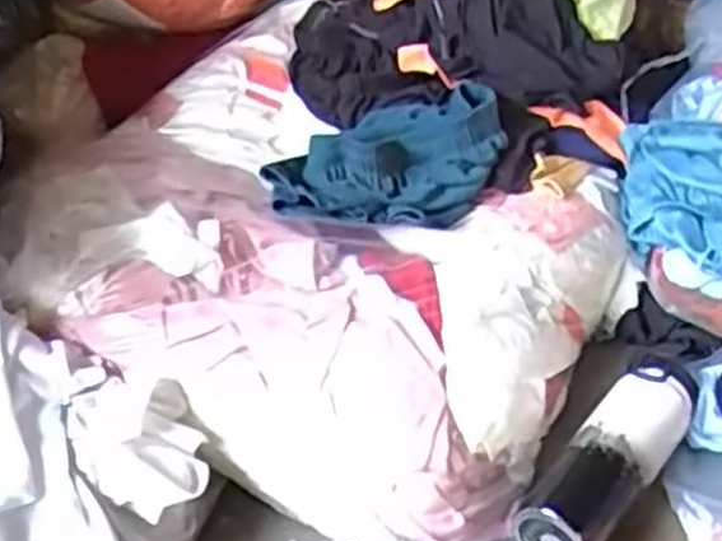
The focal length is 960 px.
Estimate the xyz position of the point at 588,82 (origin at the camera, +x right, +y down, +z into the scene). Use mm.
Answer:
(281, -232, 1186)

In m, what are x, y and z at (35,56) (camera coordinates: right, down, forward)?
(-0.486, -0.319, 1.433)

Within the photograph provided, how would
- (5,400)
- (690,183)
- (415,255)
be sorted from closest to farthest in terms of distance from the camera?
(5,400), (415,255), (690,183)

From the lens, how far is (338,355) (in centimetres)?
87.9

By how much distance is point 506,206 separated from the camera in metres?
1.060

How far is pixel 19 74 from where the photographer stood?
144.0 centimetres

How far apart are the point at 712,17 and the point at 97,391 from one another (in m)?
0.926

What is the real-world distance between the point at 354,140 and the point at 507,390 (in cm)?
32.5

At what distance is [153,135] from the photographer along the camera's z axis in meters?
1.094

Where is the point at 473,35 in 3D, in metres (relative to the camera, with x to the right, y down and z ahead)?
(0.137, -0.289, 1.180)

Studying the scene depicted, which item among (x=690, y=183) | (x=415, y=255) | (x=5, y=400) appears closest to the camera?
(x=5, y=400)

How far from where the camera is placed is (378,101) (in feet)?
3.746

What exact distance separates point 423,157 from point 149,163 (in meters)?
0.296

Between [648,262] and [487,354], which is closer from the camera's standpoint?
[487,354]

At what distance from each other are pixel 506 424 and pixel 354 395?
0.475 ft

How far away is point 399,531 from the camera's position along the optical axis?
0.845 metres

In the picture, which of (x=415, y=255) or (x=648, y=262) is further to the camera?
(x=648, y=262)

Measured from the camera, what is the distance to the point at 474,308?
93.7 centimetres

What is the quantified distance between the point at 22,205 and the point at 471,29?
573mm

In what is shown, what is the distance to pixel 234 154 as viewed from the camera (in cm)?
108.2

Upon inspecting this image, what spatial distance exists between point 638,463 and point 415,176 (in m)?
0.377

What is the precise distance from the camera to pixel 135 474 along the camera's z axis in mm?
813

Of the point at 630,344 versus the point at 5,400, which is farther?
the point at 630,344
